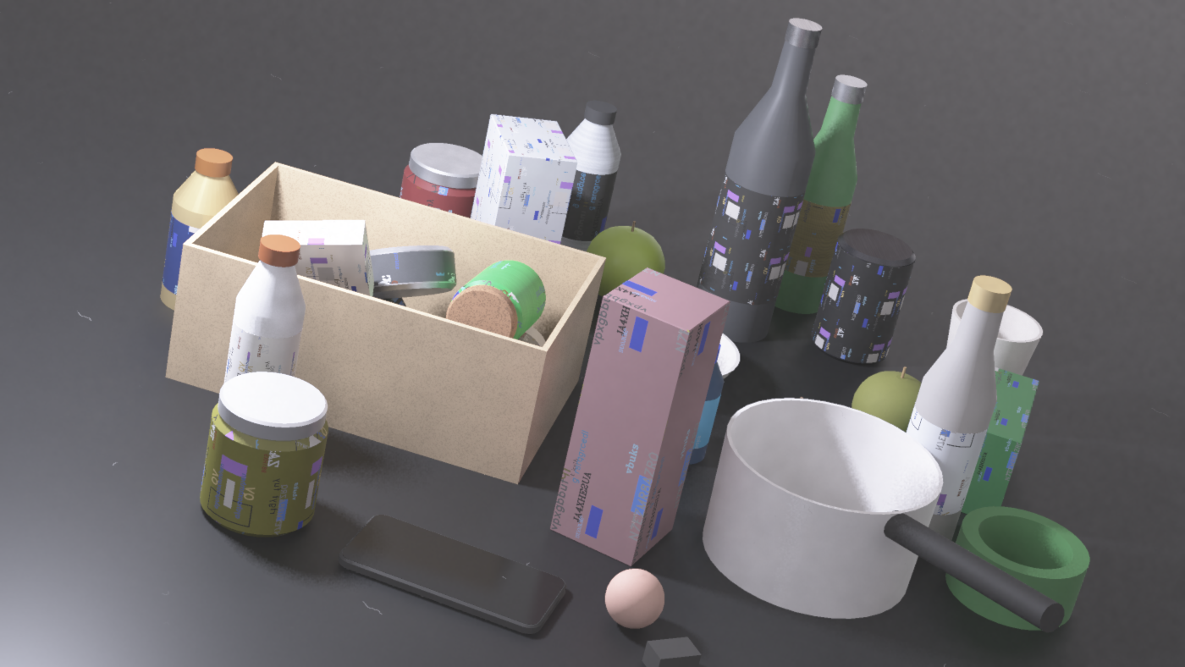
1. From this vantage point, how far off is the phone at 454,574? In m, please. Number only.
1.60
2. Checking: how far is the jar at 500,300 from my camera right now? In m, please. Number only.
1.75
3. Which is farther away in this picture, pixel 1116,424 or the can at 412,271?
pixel 1116,424
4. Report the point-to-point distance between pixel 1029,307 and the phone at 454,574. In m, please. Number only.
0.89
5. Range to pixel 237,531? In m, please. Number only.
1.60
